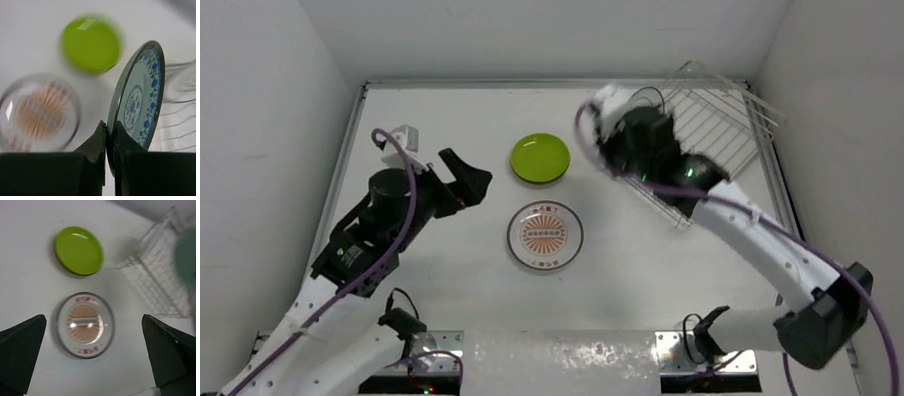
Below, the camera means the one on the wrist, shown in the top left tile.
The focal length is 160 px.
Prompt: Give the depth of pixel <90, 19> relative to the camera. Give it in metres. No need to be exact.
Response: Approximately 0.44 m.

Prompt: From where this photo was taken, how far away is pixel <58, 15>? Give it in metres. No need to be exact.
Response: 0.45 m or so.

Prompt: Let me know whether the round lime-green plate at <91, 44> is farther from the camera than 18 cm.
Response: Yes.

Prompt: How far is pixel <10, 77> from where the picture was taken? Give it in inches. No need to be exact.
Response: 16 in.

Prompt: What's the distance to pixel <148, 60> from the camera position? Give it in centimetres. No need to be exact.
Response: Looks like 17 cm.

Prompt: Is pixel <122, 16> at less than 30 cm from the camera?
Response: No.

